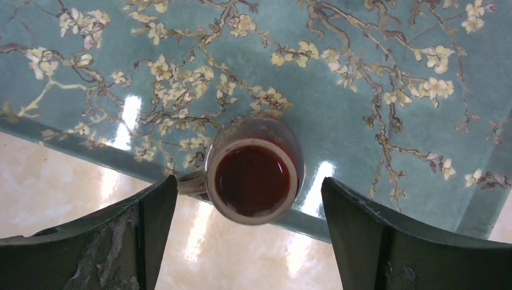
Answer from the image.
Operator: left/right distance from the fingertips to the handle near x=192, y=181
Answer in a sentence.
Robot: The left/right gap between the gripper fingers and the handle near x=192, y=181 measures 3.8 cm to the left.
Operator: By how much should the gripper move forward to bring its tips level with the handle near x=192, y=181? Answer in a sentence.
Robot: Only counting the approach direction, the handle near x=192, y=181 is forward of the fingertip plane by 1.5 cm.
